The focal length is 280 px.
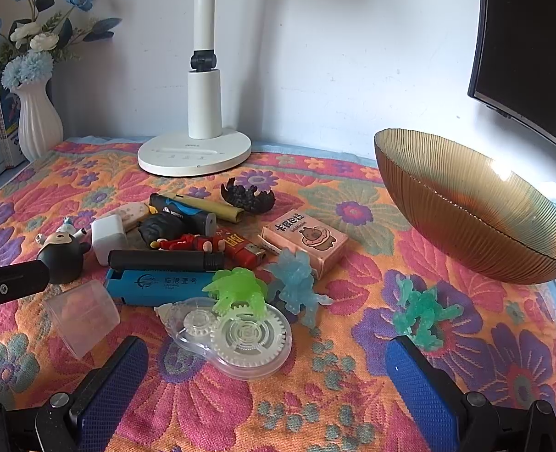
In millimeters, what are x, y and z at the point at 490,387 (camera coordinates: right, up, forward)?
(144, -100, 125)

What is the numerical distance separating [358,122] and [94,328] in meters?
0.440

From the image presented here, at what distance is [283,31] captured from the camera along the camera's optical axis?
359 millimetres

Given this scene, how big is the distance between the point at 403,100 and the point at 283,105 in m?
0.194

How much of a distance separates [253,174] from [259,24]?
0.252 meters

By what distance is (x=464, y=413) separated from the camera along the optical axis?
52 mm

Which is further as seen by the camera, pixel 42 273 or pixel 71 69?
pixel 71 69

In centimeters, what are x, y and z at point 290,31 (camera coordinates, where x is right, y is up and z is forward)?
(2.3, 29.8, 35.8)

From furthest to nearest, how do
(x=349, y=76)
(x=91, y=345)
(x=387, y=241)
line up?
(x=349, y=76) > (x=387, y=241) > (x=91, y=345)

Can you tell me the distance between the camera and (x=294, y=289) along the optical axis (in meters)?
0.170

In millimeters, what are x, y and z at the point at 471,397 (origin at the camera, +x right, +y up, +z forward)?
(59, -48, 58)

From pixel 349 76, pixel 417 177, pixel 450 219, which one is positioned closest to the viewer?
pixel 450 219

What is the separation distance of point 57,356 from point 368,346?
0.195 m

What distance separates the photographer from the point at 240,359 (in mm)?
131

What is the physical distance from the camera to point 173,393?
12.0 cm

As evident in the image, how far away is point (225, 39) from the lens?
1.229 ft

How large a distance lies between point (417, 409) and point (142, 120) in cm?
55.9

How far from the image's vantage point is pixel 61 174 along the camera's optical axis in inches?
11.98

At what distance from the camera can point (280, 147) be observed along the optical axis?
403 mm

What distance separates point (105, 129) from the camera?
18.87 inches

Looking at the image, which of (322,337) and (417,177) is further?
(417,177)

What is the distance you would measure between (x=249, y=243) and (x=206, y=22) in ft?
0.998

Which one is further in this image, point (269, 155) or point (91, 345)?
point (269, 155)
